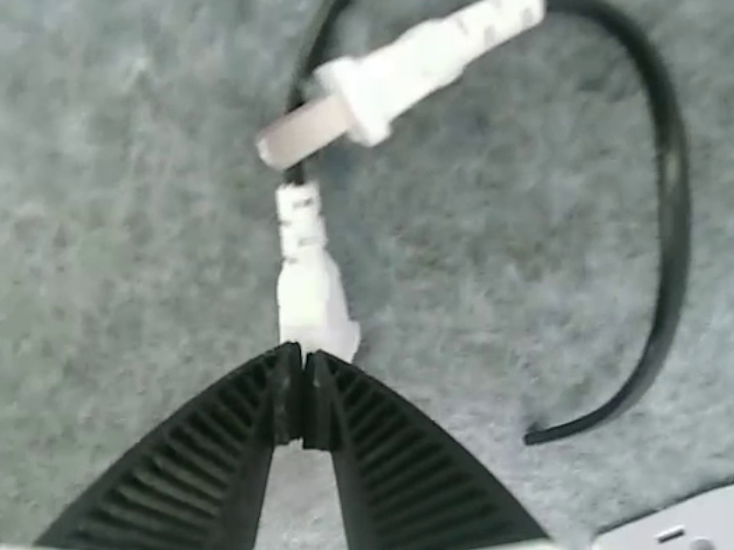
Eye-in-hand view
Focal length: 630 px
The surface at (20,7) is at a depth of 11.4 cm.
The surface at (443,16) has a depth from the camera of 11.6 cm.
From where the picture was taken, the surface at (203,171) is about 12.8 cm away.
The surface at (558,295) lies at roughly 14.2 cm from the camera.
